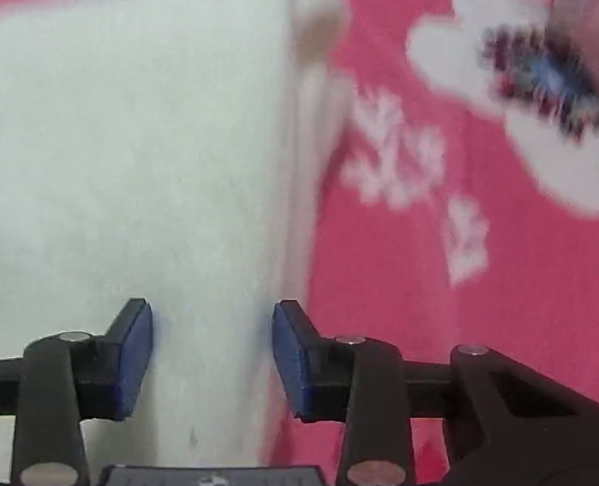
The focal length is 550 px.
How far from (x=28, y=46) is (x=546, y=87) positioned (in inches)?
12.75

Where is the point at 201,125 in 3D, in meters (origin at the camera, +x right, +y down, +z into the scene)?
(-0.032, -0.038, 0.179)

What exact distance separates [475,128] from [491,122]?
15 millimetres

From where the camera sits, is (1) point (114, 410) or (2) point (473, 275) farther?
(2) point (473, 275)

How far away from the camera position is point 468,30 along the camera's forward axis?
38.1cm

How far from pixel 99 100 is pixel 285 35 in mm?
71

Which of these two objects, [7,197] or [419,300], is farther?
[419,300]

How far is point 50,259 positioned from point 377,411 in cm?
12.5

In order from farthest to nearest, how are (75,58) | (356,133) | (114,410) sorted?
(356,133), (75,58), (114,410)

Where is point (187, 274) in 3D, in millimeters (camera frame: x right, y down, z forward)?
(-33, 10, 163)

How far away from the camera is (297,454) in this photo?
205 millimetres

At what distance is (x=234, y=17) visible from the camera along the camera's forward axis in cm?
19.6

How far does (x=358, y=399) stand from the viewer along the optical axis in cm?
8.2

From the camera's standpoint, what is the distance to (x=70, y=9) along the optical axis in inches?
8.25

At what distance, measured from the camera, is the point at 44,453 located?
0.06 metres

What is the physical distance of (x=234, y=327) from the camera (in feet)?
0.53

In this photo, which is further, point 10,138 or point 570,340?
point 570,340

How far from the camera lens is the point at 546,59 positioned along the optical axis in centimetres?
37.7

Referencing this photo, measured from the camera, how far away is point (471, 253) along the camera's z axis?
0.27 m

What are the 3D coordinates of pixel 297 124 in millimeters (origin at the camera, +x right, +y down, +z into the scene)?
(0, -41, 192)

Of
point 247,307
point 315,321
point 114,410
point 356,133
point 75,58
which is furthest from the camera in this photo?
point 356,133

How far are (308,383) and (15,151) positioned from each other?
0.14 meters

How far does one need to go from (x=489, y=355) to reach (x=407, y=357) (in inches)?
5.52
